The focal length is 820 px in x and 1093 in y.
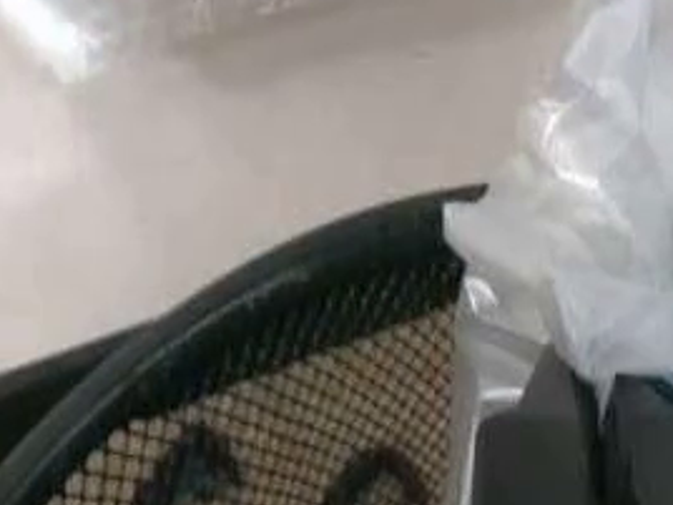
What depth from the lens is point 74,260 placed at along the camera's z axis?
17.55 inches

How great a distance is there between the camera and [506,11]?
0.416 meters

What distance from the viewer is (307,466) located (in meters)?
0.467

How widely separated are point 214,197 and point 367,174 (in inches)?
3.14

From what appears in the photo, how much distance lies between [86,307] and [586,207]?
0.369m

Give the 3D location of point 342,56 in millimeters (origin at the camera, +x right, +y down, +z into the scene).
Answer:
(6, -71, 417)

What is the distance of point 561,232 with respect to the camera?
0.135 metres

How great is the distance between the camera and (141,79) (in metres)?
0.405

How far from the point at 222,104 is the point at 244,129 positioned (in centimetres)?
1.6

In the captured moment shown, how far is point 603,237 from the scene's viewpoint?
0.430 ft

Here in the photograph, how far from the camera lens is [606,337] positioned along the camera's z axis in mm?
119

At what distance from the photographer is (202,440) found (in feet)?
1.594

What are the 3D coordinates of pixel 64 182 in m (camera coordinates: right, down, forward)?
(-0.124, -0.023, 0.423)

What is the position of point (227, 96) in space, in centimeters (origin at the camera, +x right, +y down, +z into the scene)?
(-4.9, -5.4, 41.6)

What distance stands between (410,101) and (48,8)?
0.565 feet

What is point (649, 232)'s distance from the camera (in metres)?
0.129
